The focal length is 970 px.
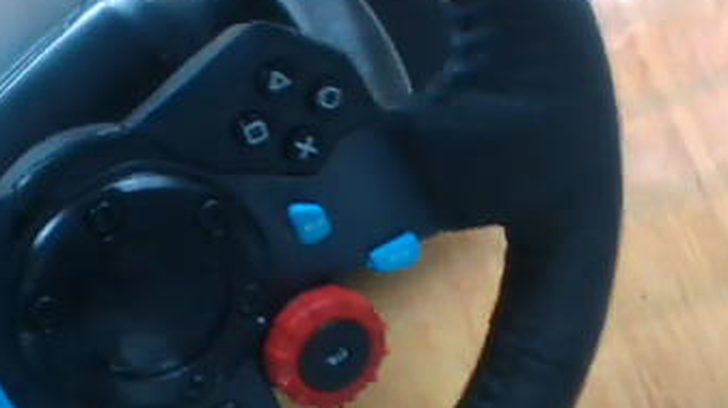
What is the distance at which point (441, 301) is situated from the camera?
40.4 centimetres

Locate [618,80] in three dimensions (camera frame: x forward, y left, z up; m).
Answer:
(0.418, -0.103, 0.050)

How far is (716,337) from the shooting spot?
15.08 inches

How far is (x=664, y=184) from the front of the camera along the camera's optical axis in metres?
0.402

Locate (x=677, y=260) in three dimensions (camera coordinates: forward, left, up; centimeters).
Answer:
(39.3, -11.9, -2.2)

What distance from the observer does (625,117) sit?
16.29 inches

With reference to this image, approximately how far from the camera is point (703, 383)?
380 mm

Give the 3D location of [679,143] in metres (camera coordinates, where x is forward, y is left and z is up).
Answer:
(0.406, -0.123, 0.023)

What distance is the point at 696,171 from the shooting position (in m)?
0.402

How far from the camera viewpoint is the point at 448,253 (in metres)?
0.410

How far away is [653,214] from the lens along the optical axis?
0.400 metres

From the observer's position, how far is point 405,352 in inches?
15.79

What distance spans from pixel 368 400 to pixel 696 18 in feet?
0.668
